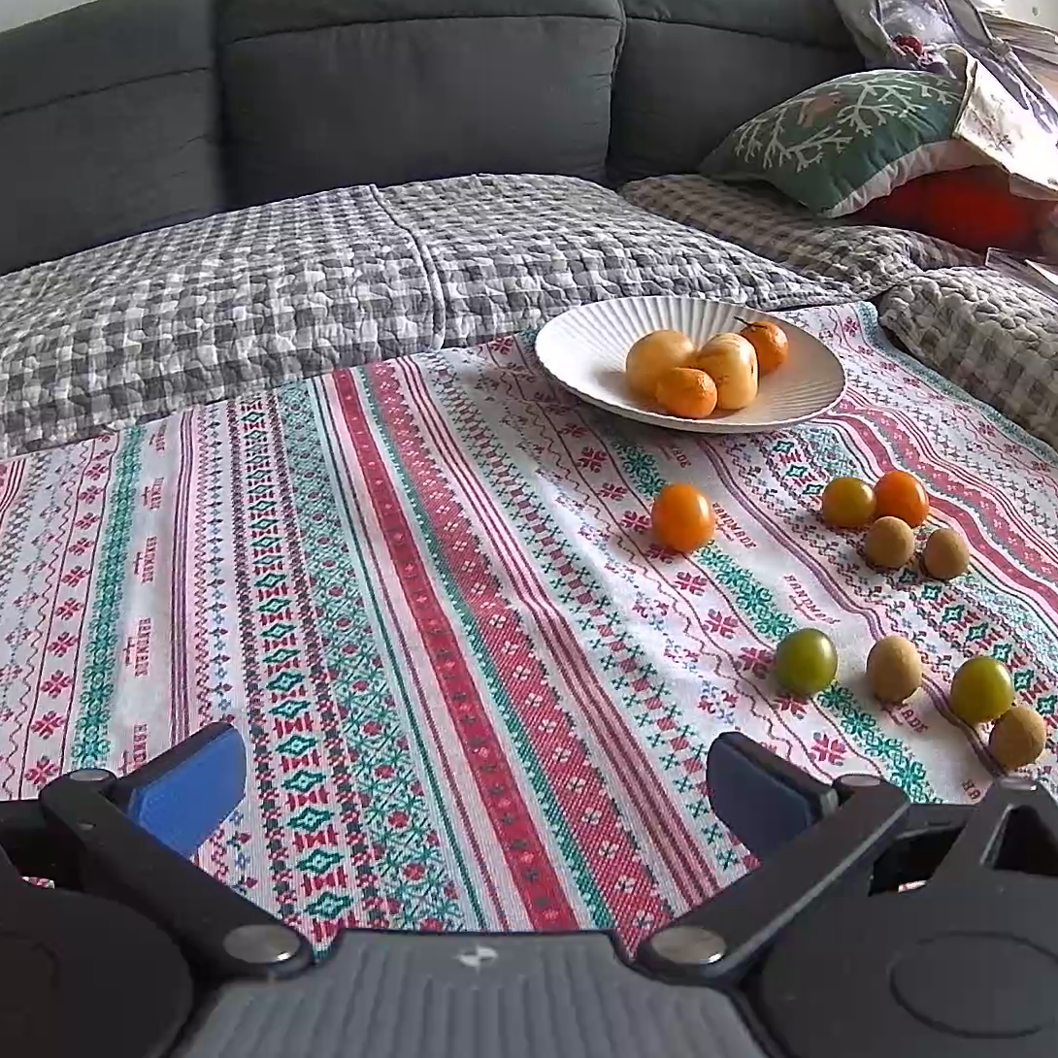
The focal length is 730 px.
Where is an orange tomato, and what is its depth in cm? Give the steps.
Pixel: (683, 522)
Edge pixels: (683, 483), (683, 552)
Apparent span = 552 - 483 = 69 px
Actual span ≈ 3.5 cm
Depth = focal length × actual span / apparent span = 730 × 3.5 / 69 = 37.0 cm
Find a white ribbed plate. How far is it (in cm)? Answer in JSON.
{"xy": [586, 343], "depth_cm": 50.7}
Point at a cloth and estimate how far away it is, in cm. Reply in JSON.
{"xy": [409, 571], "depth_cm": 36.0}
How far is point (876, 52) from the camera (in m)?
0.826
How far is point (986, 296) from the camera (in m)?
0.509
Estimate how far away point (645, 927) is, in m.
0.211
